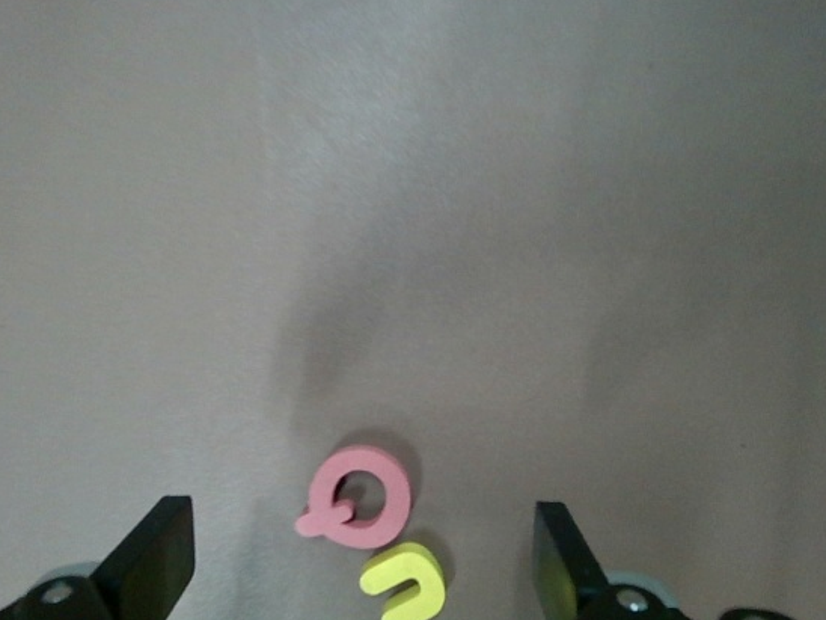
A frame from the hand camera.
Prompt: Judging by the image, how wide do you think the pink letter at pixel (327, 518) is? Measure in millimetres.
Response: That'd be about 32 mm.

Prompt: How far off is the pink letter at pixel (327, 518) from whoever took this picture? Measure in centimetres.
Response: Approximately 19 cm.

